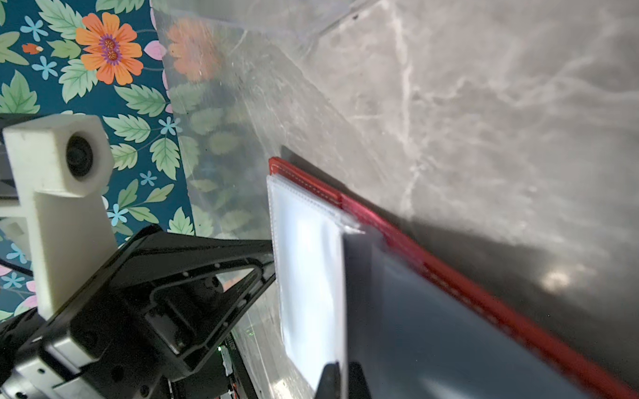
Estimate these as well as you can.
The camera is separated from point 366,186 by 10.0 cm.
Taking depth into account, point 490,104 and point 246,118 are 16.1 cm apart.
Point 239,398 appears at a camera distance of 41.6 cm.
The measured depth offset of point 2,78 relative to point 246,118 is 33.2 cm.
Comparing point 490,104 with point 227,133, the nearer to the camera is point 490,104.
